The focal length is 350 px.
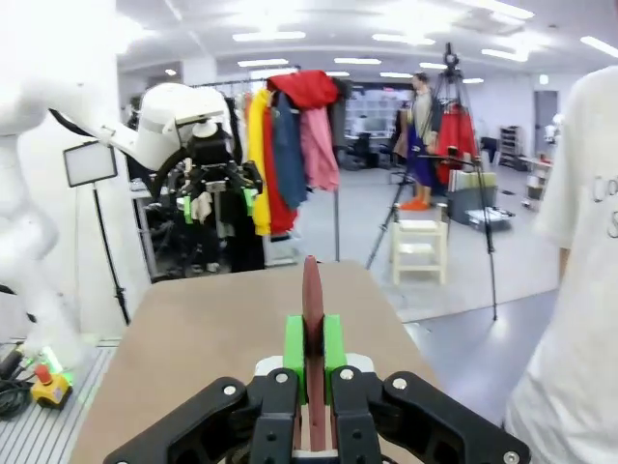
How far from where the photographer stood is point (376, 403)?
0.319 ft

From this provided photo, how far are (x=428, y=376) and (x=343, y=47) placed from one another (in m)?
5.812

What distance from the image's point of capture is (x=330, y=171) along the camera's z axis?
1977 mm

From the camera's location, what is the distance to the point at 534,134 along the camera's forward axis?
5.437 metres

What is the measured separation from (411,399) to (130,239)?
216.7 centimetres

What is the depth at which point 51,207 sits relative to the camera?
4.620 ft

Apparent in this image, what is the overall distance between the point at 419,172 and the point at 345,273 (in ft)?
13.083

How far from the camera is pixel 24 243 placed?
2.066 feet

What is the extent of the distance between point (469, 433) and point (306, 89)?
6.339 ft

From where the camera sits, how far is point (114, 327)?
174.8 centimetres

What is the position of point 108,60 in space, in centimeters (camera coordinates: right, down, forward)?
(-107.4, -96.9, 149.5)

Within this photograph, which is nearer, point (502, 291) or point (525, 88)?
point (502, 291)

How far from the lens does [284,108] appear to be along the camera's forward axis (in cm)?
179.8

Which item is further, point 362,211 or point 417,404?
point 362,211

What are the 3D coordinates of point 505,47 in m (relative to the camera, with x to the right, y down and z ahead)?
(3.104, -3.038, 4.317)

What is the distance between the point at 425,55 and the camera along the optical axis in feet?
17.457

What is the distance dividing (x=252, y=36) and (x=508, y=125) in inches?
186.18

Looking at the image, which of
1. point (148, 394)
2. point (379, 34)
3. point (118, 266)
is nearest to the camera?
point (148, 394)

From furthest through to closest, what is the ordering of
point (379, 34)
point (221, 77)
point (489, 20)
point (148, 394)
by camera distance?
point (221, 77) > point (379, 34) > point (489, 20) > point (148, 394)

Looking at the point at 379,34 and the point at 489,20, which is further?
the point at 379,34

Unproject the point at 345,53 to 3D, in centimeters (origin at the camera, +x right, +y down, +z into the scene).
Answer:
(61.7, -313.9, 530.1)

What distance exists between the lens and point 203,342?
67.0 cm

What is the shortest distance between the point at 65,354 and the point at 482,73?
6.801 m
